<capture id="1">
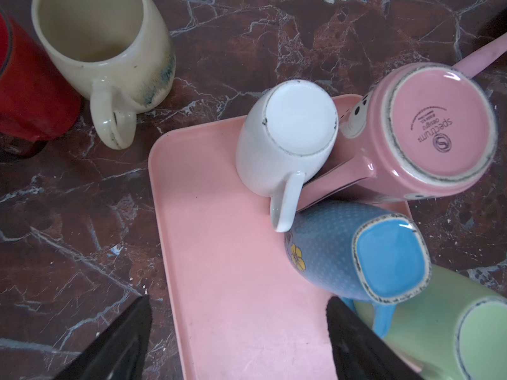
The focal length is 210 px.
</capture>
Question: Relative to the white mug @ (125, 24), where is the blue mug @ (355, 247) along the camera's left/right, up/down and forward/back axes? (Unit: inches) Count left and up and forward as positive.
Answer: -7.2, -7.2, -2.8

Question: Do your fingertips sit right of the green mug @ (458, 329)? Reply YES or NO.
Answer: NO.

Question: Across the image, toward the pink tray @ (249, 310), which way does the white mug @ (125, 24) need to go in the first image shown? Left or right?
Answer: right

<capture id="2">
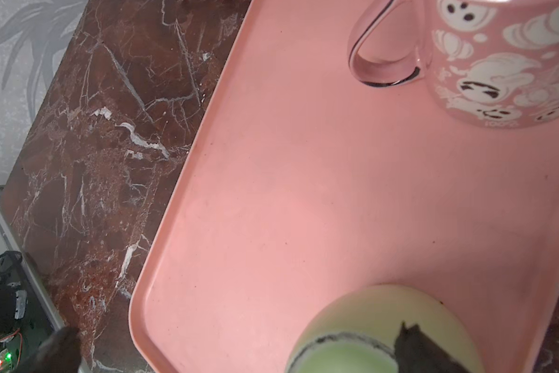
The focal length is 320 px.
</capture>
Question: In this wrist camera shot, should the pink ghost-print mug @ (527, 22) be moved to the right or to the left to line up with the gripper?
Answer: left

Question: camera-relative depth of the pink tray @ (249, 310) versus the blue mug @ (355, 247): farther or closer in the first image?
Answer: farther

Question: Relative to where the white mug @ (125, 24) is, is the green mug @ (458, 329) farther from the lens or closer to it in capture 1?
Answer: closer

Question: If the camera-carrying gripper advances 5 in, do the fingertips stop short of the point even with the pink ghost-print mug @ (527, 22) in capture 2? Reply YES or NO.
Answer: NO.

